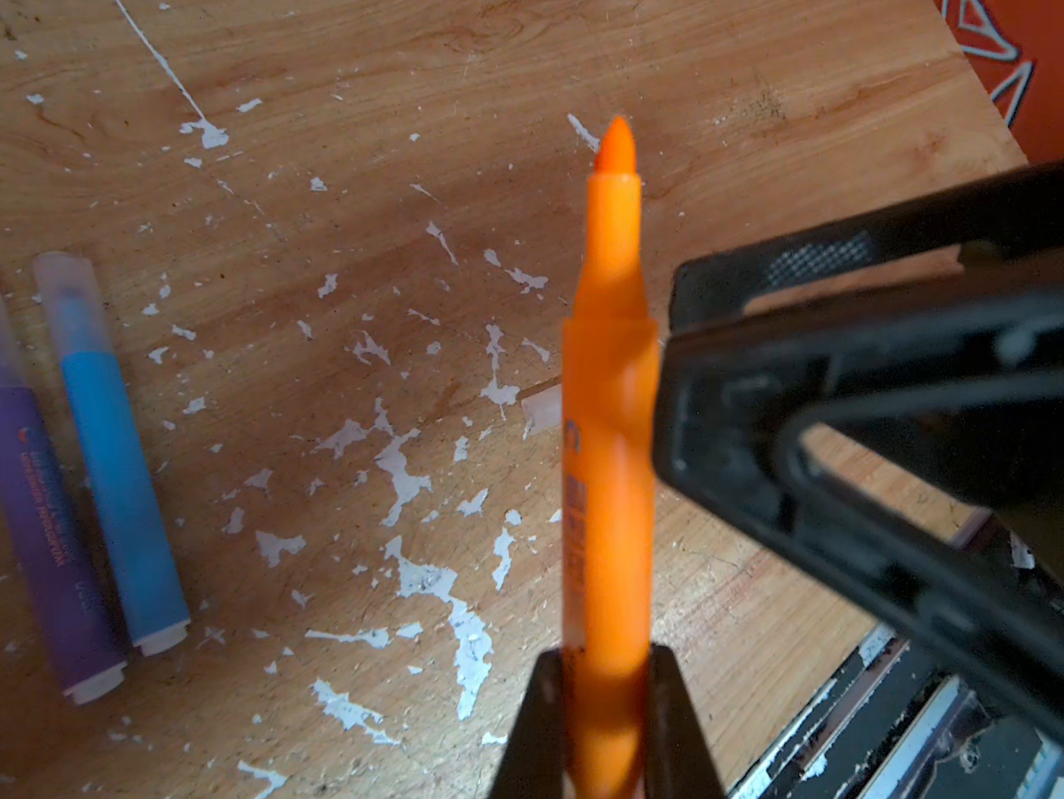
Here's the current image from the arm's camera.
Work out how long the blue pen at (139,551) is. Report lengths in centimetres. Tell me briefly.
That's around 13.5 cm.
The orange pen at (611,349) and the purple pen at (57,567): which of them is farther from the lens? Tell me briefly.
That's the purple pen.
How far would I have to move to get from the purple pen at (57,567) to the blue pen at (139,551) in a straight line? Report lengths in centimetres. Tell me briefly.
Around 2.1 cm, point to point.
